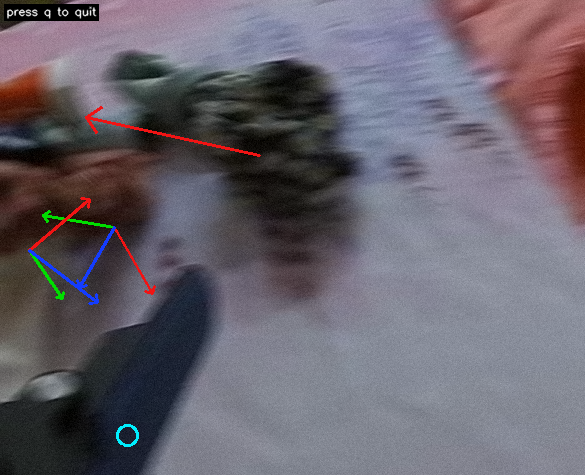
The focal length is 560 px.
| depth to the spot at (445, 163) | 23.8 cm |
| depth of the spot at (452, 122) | 25.3 cm |
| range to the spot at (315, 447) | 17.9 cm |
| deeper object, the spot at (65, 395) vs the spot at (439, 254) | the spot at (439, 254) |
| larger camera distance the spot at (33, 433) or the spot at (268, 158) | the spot at (268, 158) |
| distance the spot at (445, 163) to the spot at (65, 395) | 19.8 cm |
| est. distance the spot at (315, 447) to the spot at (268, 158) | 11.8 cm |
